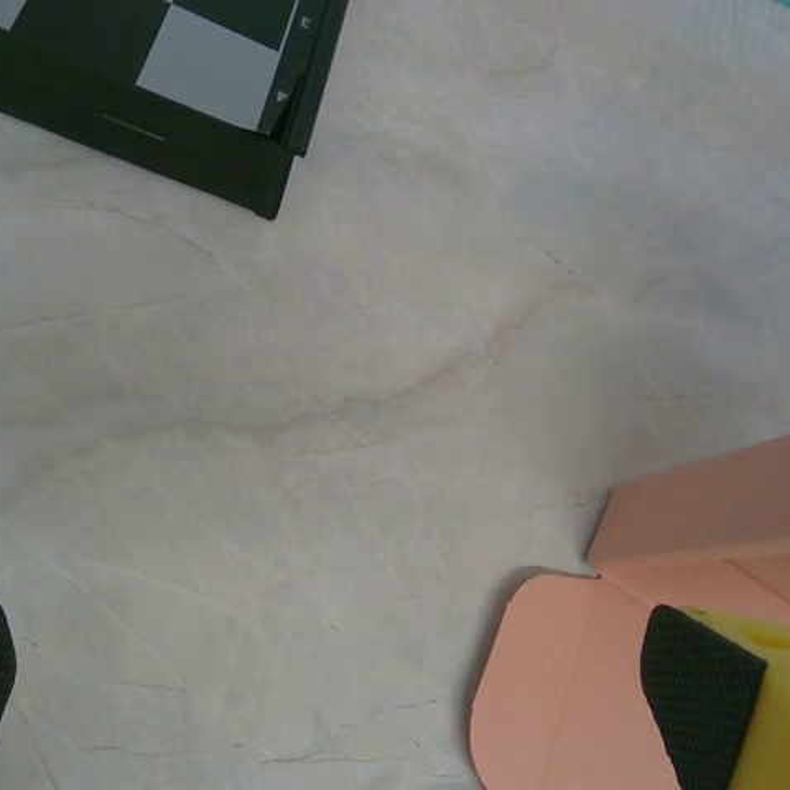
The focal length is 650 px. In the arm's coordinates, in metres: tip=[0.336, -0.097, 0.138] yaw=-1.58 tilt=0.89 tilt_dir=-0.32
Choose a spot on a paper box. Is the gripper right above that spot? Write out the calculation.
Paper box: at (578, 692)
Where the gripper would land: (185, 649)
Offset right in the image: about 0.145 m
Offset up in the image: about -0.015 m
Image right, in the arm's axes = (cos(yaw), sin(yaw)) = (cos(-1.58), sin(-1.58)) = (-0.009, -1.000)
Image up, in the arm's axes = (-sin(yaw), cos(yaw)) = (1.000, -0.009)
Move = offset right * image right + offset up * image up = 0.145 * (-0.009, -1.000) + (-0.015) * (1.000, -0.009) = (-0.016, -0.145) m
Target = tip + move = (0.336, -0.097) + (-0.016, -0.145) = (0.320, -0.242) m
Distance to move = sqrt((-0.016)^2 + (-0.145)^2) = 0.146 m
Lined up (within 0.02 m)? 0.146 >= 0.02, so no
